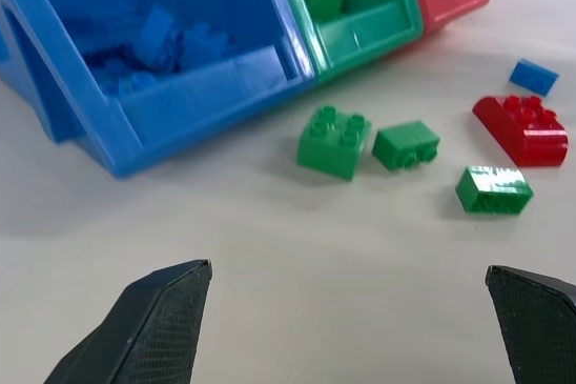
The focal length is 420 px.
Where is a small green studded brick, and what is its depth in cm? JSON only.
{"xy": [408, 144], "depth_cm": 21.5}
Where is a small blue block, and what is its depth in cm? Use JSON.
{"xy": [532, 76], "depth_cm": 30.1}
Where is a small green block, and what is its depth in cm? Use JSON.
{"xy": [487, 190], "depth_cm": 19.9}
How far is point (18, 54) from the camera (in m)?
0.152
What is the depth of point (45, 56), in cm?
14.3
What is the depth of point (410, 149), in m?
0.217
